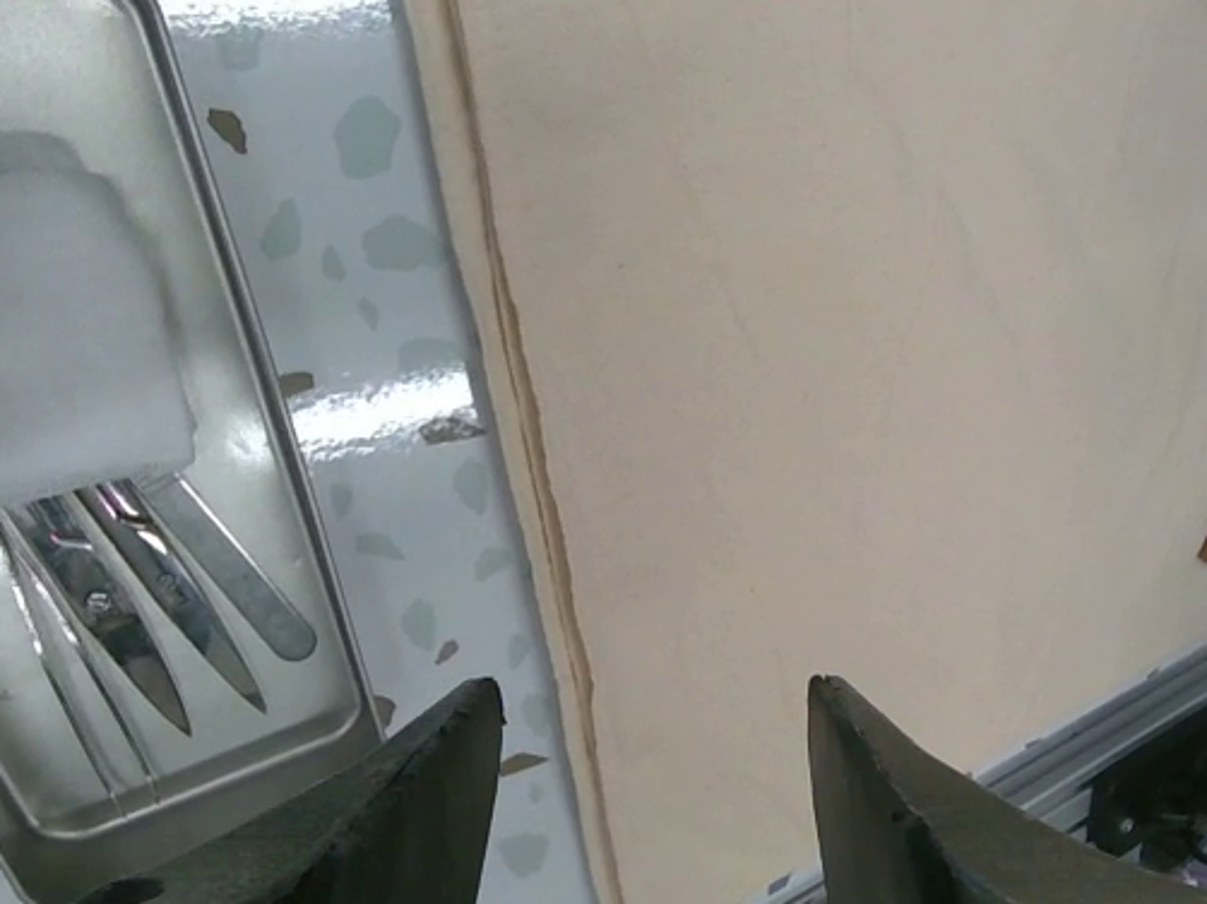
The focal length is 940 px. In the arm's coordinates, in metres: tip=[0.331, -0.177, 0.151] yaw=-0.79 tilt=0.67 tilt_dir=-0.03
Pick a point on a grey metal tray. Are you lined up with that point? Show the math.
Grey metal tray: at (44, 42)
Going straight down, the gripper lands at: (419, 449)
Error right in the picture ≈ -0.066 m
Error up in the picture ≈ 0.097 m
Picture right, in the arm's axes = (cos(yaw), sin(yaw)) = (cos(-0.79), sin(-0.79)) = (0.704, -0.710)
Picture up, in the arm's axes = (-sin(yaw), cos(yaw)) = (0.710, 0.704)
Move = error right * picture right + error up * picture up = -0.066 * (0.704, -0.710) + 0.097 * (0.710, 0.704) = (0.022, 0.115) m
New position = tip + move = (0.331, -0.177) + (0.022, 0.115) = (0.353, -0.062) m
Length of the move = sqrt(0.022^2 + 0.115^2) = 0.117 m
Lined up (within 0.02 m)? 0.117 >= 0.02, so no
